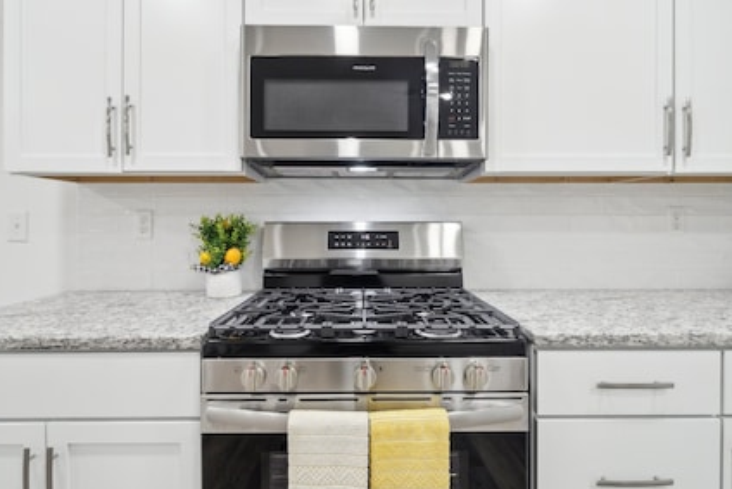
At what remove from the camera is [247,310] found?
1652 mm

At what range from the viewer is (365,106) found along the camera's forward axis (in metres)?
1.66

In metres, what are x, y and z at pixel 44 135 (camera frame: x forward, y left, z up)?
(1.71, 1.06, 0.36)

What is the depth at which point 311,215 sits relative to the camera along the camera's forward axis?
6.79 ft

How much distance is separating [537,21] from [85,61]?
1.50 meters

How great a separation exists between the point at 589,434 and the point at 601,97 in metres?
1.06

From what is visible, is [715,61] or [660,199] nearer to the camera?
[715,61]

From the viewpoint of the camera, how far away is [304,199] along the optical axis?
207 centimetres

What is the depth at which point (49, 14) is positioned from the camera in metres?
1.68

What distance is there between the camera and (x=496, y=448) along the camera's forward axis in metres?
1.34

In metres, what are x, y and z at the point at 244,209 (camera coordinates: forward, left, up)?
(2.07, 0.48, 0.14)

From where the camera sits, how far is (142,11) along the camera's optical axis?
168 cm

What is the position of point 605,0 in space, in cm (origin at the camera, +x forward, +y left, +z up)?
(170, -79, 81)

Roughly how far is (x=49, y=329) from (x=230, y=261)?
631 mm

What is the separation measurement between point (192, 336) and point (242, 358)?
0.14m

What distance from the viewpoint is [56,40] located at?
5.54 ft

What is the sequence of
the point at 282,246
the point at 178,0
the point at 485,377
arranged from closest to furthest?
the point at 485,377 → the point at 178,0 → the point at 282,246

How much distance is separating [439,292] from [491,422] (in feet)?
2.27

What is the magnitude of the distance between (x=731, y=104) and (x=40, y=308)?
238 centimetres

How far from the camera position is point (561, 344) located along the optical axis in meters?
1.34

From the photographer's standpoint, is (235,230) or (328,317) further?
(235,230)

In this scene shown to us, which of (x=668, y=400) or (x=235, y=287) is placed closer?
(x=668, y=400)

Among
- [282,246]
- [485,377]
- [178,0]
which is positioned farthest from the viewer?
[282,246]
